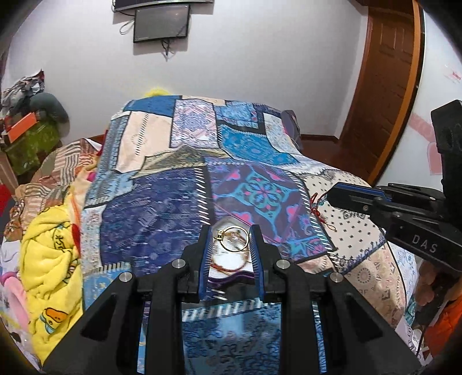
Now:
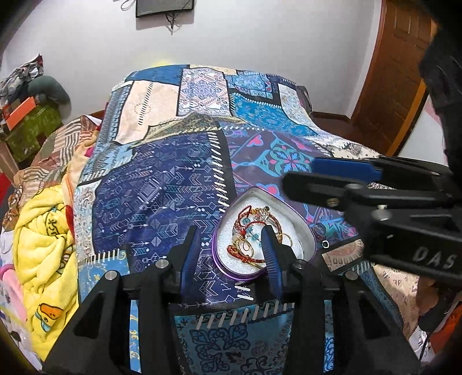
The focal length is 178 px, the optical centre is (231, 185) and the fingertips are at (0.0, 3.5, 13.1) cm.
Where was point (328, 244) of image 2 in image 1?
[293, 259]
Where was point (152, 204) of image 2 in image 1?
[151, 227]
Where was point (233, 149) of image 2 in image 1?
[215, 183]
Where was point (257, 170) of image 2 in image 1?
[234, 200]
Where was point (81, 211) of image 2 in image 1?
[88, 230]
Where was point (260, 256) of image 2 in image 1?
[231, 267]
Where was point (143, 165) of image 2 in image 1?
[142, 196]
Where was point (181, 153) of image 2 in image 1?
[172, 187]
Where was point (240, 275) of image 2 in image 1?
[217, 279]
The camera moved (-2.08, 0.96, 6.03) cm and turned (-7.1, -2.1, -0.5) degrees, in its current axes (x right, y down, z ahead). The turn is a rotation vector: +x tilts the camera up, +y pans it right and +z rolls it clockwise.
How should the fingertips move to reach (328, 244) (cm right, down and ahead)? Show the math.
Match in image 1: (293, 259)
Lens distortion: too large to triangulate
Depth ≈ 19.5 cm
Right of the camera ≈ 12.4 cm
Down from the camera ≈ 7.5 cm
Offset = (right, down, depth) − fingertips = (12.4, 7.5, 19.5) − (0.0, 3.5, 13.1) = (12.4, 4.0, 6.4) cm
Is that point where the fingertips would close? no
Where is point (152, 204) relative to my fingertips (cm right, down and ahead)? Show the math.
Match in image 1: (151, 227)
Lens distortion: small
With the camera's turn undone = (151, 227) rotated by (7.1, 2.1, 0.5) degrees = (160, 203)
Disparity in x = 160 − 152 = 8 px, too small to triangulate
Depth ≈ 19.1 cm
Right of the camera ≈ -9.1 cm
Down from the camera ≈ 2.1 cm
Offset = (right, down, depth) − fingertips = (-9.1, 2.1, 19.1) − (0.0, 3.5, 13.1) = (-9.1, -1.4, 6.0) cm
Is that point where the fingertips would close? no
